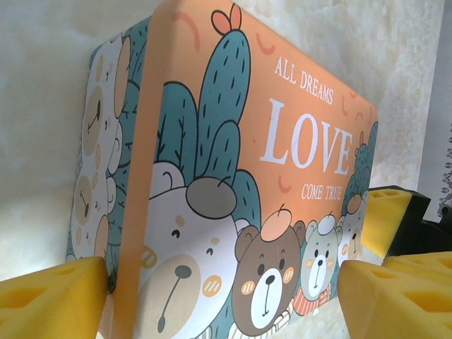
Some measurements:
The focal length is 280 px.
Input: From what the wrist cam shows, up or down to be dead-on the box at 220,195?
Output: up
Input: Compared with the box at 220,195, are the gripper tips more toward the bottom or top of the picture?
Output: bottom
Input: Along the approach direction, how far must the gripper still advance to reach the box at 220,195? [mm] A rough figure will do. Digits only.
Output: 10
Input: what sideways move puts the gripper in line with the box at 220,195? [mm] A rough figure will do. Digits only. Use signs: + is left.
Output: 1
